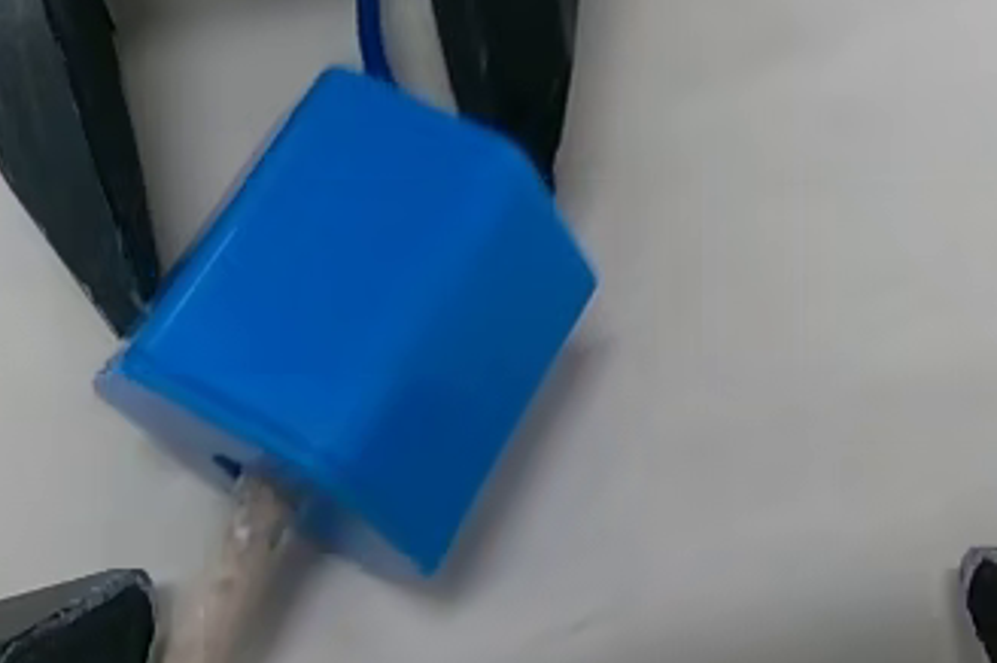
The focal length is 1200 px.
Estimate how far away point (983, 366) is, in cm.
11.3
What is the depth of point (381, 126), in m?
0.10
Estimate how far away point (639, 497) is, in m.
0.11
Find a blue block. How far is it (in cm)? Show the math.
Position in the image: (369, 314)
Opposite edges: (270, 468), (468, 122)
Apparent size = √((468 − 270)² + (468 − 122)²) = 399 px
Real size ≈ 3.2 cm
Depth = focal length × real size / apparent size = 1200 × 3.2 / 399 = 9.6 cm
